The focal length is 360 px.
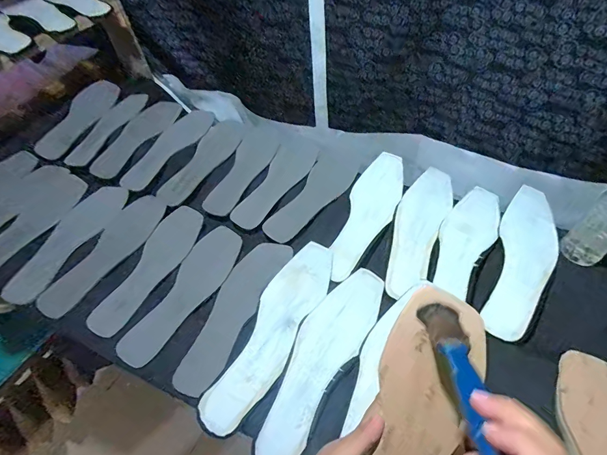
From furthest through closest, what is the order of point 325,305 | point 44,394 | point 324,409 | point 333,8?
1. point 44,394
2. point 333,8
3. point 325,305
4. point 324,409

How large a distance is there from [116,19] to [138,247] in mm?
592

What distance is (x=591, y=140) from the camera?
62.5 centimetres

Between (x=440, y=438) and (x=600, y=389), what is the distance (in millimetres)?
272

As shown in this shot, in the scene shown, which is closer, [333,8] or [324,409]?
[324,409]

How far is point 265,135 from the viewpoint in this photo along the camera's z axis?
770mm

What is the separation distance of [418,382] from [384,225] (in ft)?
1.121

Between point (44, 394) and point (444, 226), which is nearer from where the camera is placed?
point (444, 226)

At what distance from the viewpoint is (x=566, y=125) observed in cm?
62.7

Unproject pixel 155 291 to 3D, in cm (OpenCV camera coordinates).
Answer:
(-23.0, 10.0, 57.5)

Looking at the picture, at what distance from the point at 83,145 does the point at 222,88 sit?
1.210 ft

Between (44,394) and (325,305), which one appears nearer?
(325,305)

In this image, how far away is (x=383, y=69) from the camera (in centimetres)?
70.2

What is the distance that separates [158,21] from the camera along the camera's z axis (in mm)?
883

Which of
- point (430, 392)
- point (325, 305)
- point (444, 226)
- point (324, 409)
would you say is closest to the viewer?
point (430, 392)

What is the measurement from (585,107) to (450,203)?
276mm

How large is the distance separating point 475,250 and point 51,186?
0.796 meters

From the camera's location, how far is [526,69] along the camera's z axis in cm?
60.6

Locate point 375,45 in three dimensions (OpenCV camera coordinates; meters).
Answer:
(0.135, -0.341, 0.673)

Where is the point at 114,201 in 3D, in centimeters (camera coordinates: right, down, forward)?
(-35.4, -4.8, 69.6)

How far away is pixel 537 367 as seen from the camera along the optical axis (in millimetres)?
461

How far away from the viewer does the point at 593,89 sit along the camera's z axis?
1.879 ft

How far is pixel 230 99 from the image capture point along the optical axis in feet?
3.259
